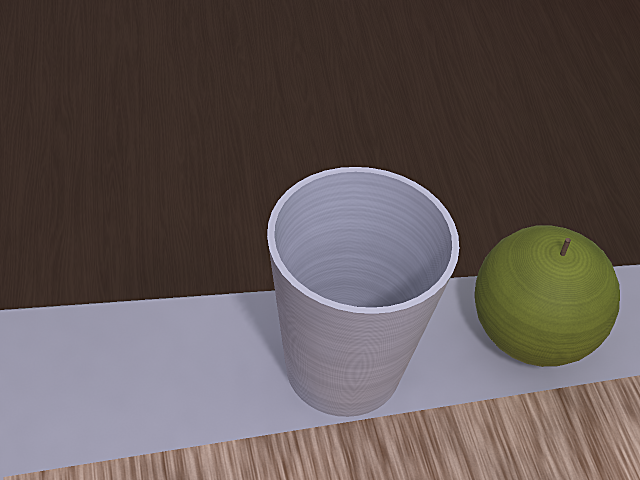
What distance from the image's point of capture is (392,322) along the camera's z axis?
0.413 metres

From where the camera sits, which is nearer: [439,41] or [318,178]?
[318,178]

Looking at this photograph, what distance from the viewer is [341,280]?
500 millimetres

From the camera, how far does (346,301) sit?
510mm

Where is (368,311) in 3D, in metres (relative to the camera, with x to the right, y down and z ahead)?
(0.019, 0.028, 0.404)

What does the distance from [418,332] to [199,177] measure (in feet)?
4.338

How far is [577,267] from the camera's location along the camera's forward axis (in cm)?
47.5

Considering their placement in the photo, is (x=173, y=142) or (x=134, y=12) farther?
(x=134, y=12)

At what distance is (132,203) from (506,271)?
1268 mm

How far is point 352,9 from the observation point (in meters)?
2.062

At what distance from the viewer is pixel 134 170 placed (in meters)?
1.731

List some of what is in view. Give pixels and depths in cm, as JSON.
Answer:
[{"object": "cup", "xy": [356, 264], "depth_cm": 49.3}]

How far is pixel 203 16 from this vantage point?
2.015 metres

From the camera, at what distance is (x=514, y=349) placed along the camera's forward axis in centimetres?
48.7

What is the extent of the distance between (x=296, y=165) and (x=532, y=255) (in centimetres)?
130.1

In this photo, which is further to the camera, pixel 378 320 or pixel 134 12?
pixel 134 12

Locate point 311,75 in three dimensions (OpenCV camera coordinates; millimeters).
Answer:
(-16, -310, 1922)

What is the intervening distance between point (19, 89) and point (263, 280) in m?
0.615
